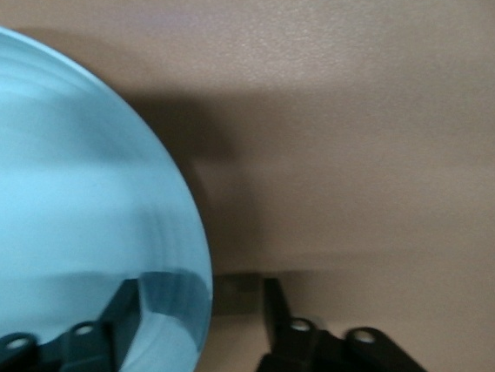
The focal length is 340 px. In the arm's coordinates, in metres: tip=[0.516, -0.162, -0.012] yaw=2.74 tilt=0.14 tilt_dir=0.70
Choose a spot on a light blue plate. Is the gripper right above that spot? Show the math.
Light blue plate: pixel (68, 202)
Where the gripper would land: (201, 292)
Error right in the image ≈ -0.059 m
Error up in the image ≈ 0.047 m
Image right, in the arm's axes = (cos(yaw), sin(yaw)) = (cos(2.74), sin(2.74)) = (-0.920, 0.391)
Image up, in the arm's axes = (-sin(yaw), cos(yaw)) = (-0.391, -0.920)
Move = error right × image right + error up × image up = -0.059 × (-0.920, 0.391) + 0.047 × (-0.391, -0.920) = (0.036, -0.066) m
Goal = tip + move = (0.516, -0.162) + (0.036, -0.066) = (0.552, -0.228) m
Length of the move = √(0.036² + (-0.066)²) = 0.075 m
Lined up (within 0.02 m)? 0.075 ≥ 0.02, so no
